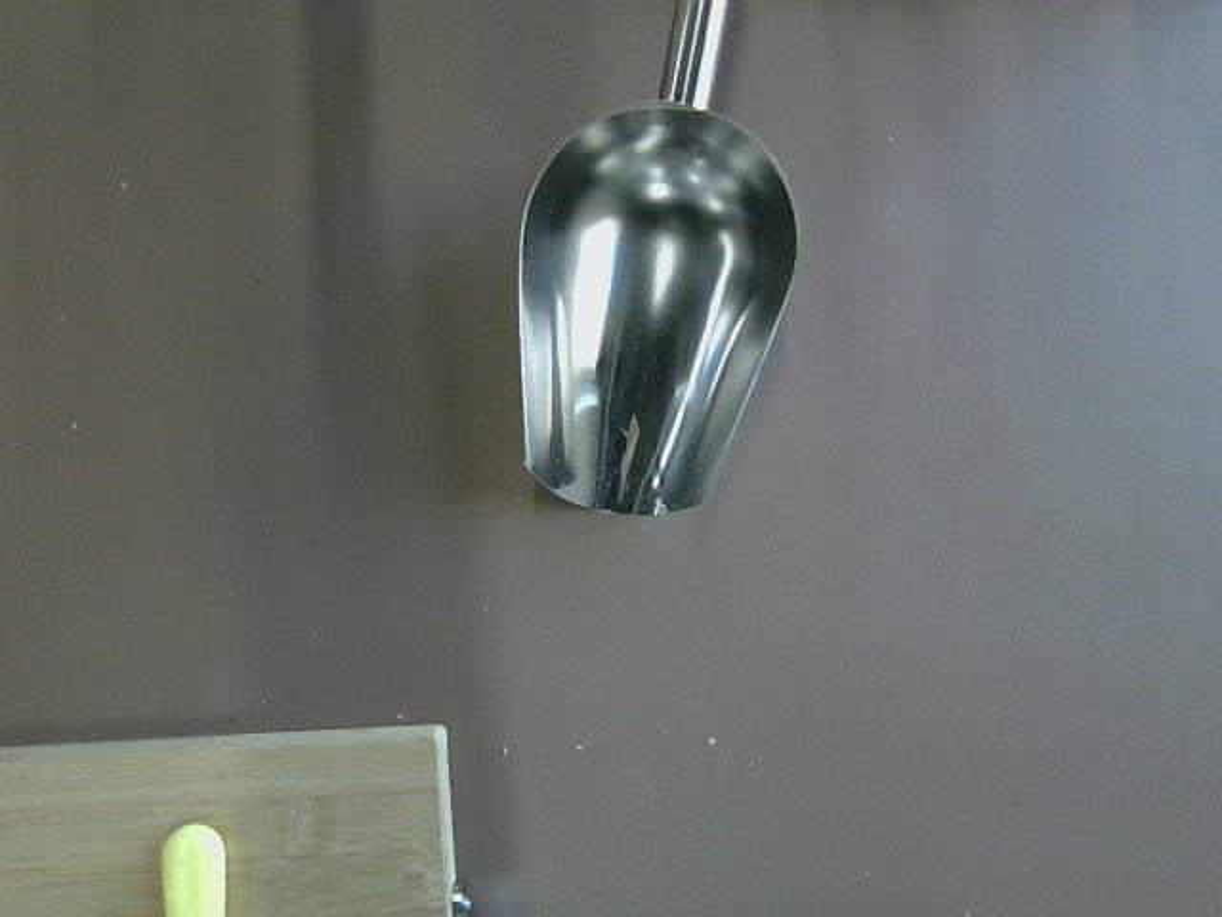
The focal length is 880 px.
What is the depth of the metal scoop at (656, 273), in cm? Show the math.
Actual span: about 14.4 cm
Opposite edges: (656, 100), (656, 514)
Apparent span = 514 - 100 = 414 px
Depth = focal length * actual span / apparent span = 880 * 14.4 / 414 = 30.6 cm
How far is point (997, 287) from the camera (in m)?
0.345
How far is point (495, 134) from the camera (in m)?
0.344
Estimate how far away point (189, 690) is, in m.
0.342
